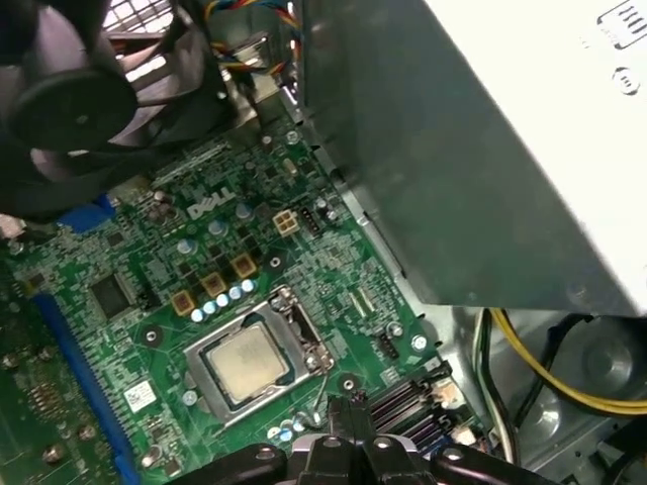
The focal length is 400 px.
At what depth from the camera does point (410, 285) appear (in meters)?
0.224

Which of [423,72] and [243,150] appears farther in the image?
[243,150]

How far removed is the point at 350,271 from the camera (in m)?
0.217

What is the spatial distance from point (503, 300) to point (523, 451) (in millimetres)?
140

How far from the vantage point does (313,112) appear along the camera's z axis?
0.702 ft

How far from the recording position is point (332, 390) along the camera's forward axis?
0.208m

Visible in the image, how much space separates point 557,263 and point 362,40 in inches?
3.25

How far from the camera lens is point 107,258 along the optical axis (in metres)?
0.213

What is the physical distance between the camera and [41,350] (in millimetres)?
180

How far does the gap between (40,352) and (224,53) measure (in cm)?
15.9

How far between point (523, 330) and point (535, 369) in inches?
1.90

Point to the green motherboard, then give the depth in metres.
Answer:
(130, 274), 0.212 metres

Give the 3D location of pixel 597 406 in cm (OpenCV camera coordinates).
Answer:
(11.2, 6.5, 16.2)

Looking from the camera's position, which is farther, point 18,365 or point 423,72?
point 18,365

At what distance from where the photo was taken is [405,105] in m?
0.117

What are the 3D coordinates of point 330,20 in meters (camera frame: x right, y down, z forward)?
(0.002, -0.075, 0.131)

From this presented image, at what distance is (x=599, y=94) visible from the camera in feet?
0.266

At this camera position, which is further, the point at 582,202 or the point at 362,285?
the point at 362,285
